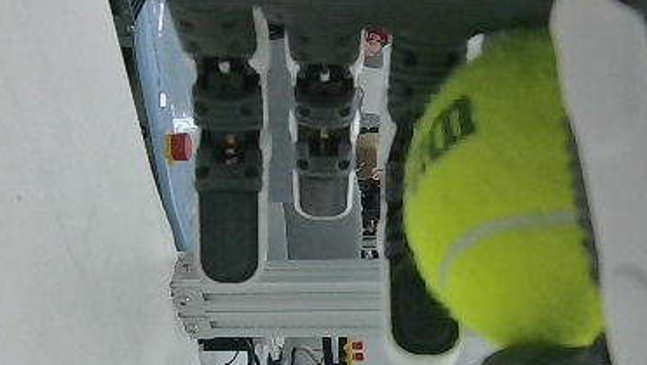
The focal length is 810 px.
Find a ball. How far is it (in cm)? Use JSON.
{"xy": [494, 226], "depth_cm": 11.1}
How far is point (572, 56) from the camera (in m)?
0.08
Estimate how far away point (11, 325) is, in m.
0.39
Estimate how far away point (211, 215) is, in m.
0.19
